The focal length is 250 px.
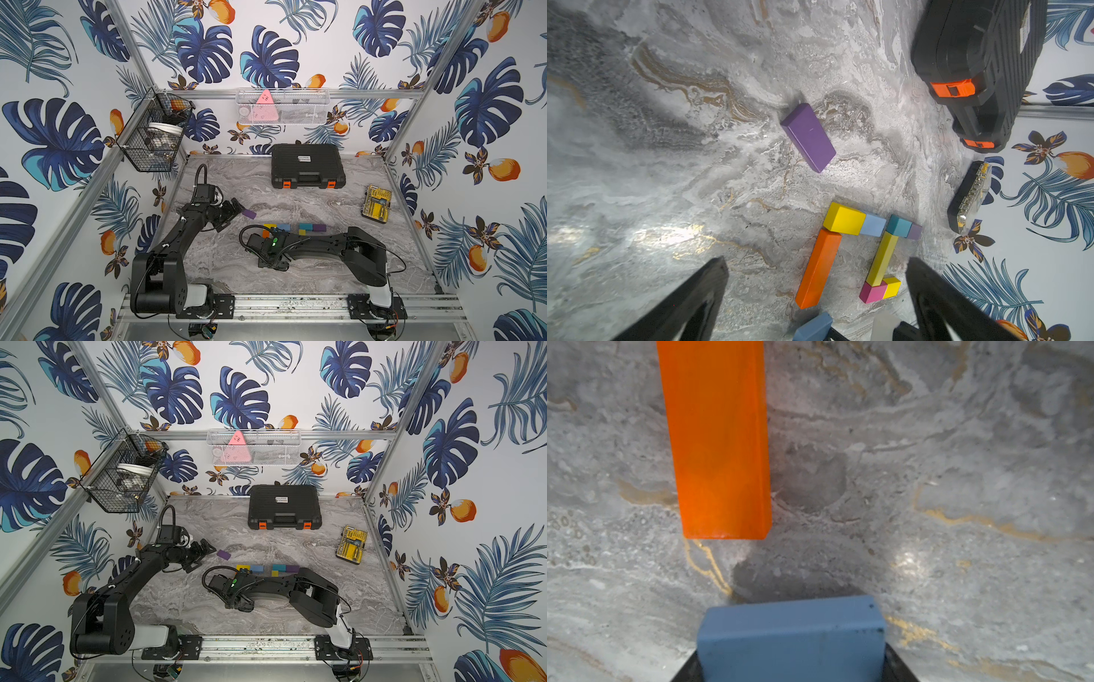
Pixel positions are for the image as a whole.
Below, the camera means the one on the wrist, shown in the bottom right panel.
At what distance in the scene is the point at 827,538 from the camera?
3.76 inches

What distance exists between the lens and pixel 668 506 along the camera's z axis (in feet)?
0.31

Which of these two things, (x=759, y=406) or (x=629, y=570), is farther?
(x=629, y=570)

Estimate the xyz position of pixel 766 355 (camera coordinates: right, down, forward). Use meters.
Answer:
(-0.018, -0.048, 0.082)

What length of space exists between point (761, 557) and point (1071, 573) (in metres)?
0.11

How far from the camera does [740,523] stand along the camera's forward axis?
0.08m

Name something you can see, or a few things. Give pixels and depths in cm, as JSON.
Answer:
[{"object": "blue block", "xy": [790, 640], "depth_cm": 7.9}, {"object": "orange block", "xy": [716, 413], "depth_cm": 7.3}]

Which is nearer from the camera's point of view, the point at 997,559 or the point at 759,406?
the point at 759,406

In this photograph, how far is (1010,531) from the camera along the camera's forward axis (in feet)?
0.31

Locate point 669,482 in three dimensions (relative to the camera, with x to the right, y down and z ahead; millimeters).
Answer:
(-59, -11, 92)

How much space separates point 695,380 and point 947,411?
0.08 meters

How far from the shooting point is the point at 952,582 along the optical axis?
9.8 centimetres

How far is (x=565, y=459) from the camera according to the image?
9.0 cm

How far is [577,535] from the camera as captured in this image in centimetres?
9.7

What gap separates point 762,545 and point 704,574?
0.093ft

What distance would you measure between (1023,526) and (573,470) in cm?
16.8

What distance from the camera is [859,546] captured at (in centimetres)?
9.6
